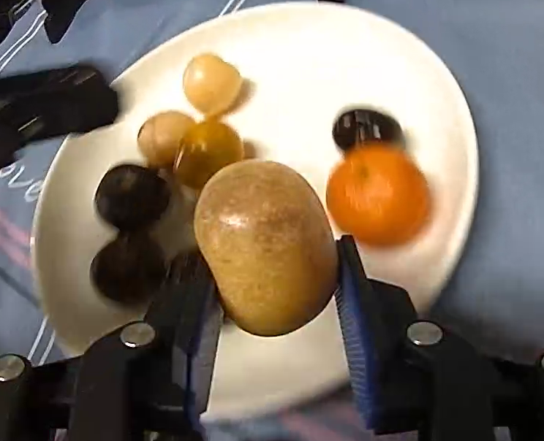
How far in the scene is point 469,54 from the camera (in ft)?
0.783

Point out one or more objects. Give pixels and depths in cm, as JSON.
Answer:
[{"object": "tan fruit", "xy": [264, 247], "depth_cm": 10.2}, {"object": "plate", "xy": [361, 55], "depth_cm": 25.0}]

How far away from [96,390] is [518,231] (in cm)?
18.7

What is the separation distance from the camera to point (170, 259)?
24.4cm

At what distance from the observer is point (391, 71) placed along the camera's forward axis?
235 millimetres

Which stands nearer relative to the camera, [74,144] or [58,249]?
[58,249]

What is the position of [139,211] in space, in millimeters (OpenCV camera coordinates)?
(-74, -4, 245)

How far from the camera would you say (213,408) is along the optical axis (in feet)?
0.557

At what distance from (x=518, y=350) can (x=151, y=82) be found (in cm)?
28.3

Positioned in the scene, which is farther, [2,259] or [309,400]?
[2,259]

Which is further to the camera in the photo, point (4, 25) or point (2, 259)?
point (4, 25)

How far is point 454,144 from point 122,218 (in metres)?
0.179

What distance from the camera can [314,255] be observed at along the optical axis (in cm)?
10.6

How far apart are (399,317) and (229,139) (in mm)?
164

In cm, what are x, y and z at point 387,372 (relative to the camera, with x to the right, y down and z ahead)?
(2.1, 2.9, 7.8)

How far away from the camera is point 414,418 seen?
0.071m

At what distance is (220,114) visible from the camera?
0.286m

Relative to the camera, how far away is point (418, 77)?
0.220m
